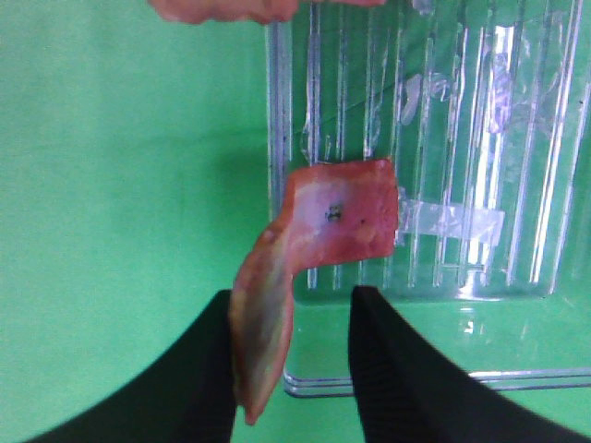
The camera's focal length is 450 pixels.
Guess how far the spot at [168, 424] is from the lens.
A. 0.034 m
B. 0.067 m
B.
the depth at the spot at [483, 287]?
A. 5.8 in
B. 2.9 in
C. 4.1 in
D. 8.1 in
D.
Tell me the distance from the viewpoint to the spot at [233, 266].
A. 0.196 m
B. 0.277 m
A.
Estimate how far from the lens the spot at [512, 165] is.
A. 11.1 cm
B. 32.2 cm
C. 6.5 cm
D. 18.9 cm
D.
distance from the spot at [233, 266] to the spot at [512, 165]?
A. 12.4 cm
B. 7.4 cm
A.
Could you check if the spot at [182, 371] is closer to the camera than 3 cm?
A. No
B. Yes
A.
